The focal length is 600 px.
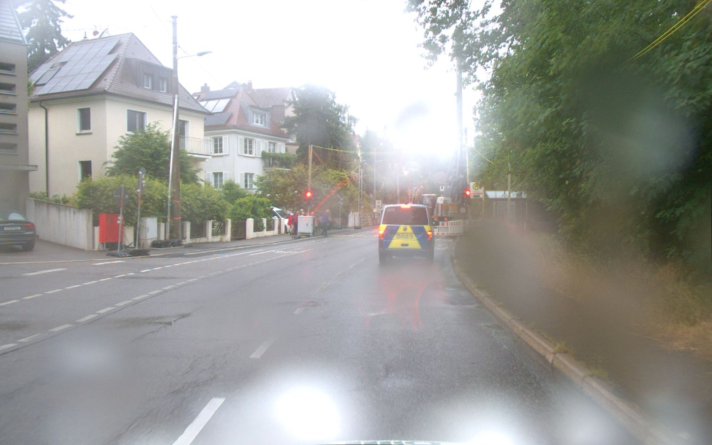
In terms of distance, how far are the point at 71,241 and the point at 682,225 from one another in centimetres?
2063

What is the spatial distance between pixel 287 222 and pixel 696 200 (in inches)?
1493

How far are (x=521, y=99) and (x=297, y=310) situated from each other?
280 inches

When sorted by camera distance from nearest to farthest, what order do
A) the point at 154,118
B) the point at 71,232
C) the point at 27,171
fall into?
the point at 71,232
the point at 27,171
the point at 154,118

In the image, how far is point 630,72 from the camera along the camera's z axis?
761 centimetres

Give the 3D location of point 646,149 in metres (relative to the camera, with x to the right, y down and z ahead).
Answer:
(4.31, -1.01, 9.07)

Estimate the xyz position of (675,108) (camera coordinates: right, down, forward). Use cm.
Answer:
(374, -126, 715)

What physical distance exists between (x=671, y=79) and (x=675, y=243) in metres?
5.35

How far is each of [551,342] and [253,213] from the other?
3175 cm

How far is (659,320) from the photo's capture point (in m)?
7.59

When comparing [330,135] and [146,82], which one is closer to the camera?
[146,82]

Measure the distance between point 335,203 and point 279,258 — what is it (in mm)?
39644

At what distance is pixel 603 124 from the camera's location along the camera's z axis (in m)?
7.62

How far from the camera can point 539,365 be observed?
633 cm

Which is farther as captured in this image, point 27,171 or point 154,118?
point 154,118

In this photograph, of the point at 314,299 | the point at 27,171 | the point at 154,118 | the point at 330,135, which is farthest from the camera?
the point at 330,135

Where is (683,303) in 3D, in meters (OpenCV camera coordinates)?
(4.34, 1.09, 8.07)

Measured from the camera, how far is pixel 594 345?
22.0 feet

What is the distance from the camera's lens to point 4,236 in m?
19.5

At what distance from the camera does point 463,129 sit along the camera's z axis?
74641 millimetres

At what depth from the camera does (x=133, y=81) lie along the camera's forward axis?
37.3 meters

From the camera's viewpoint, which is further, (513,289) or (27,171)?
(27,171)

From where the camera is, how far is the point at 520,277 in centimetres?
1386
